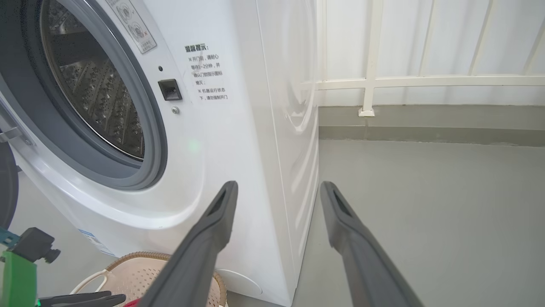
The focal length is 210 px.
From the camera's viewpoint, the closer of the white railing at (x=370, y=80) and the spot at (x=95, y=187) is the spot at (x=95, y=187).
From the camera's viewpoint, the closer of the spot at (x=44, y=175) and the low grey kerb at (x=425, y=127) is the spot at (x=44, y=175).
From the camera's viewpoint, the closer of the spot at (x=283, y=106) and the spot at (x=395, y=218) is the spot at (x=283, y=106).
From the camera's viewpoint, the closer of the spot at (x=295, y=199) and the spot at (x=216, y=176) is the spot at (x=216, y=176).
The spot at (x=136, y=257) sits 45.5 cm from the camera.
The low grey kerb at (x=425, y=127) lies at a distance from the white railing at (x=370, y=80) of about 32.3 cm.
